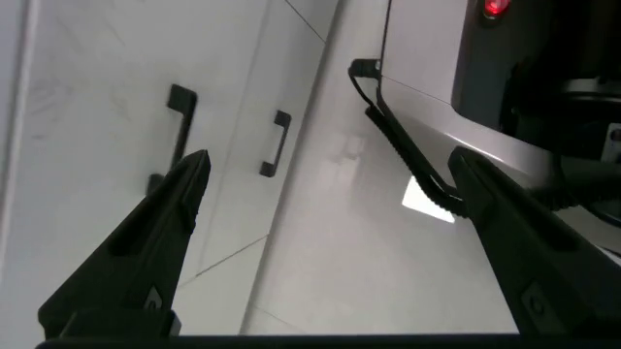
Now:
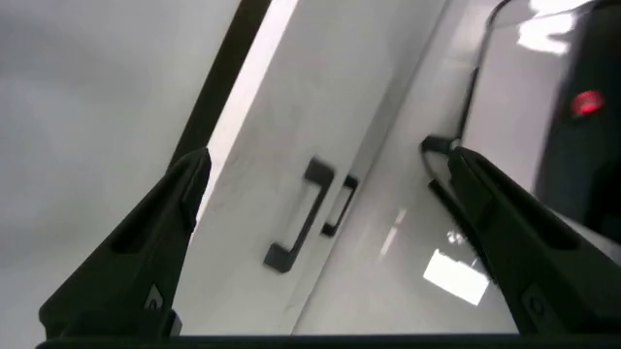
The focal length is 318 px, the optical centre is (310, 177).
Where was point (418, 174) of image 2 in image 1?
[357, 104]
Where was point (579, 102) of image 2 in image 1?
[486, 2]
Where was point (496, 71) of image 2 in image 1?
out of view
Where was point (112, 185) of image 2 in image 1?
out of view
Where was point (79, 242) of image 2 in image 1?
out of view
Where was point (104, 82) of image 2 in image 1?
out of view
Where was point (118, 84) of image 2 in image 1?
out of view
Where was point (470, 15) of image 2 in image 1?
out of view
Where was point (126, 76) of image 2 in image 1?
out of view
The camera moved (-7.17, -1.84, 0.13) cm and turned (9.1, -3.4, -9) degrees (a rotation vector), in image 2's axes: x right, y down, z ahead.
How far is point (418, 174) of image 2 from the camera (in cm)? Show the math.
Match in image 1: (357, 104)
Lens distortion: small
With the camera's turn undone = (357, 104) rotated by (-9.1, 3.4, 9) degrees = (382, 165)
Shift in x = 382 − 418 = -36 px
Pixels from centre = 382 − 310 = 72 px
Depth = (focal length × move right − pixels from centre × move ahead) / shift = (318 × (-7.17) − 72 × 0.13) / (-36) = (-2280.06 − 9.36) / (-36) = -2289.42 / (-36) = 63.6 cm
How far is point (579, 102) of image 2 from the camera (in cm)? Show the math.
Match in image 1: (486, 2)
Lens distortion: small
With the camera's turn undone = (486, 2) rotated by (-9.1, 3.4, 9) degrees = (520, 87)
Shift in x = 520 − 579 = -59 px
Pixels from centre = 520 − 310 = 210 px
Depth = (focal length × move right − pixels from centre × move ahead) / shift = (318 × (-7.17) − 210 × 0.13) / (-59) = (-2280.06 − 27.3) / (-59) = -2307.36 / (-59) = 39.1 cm
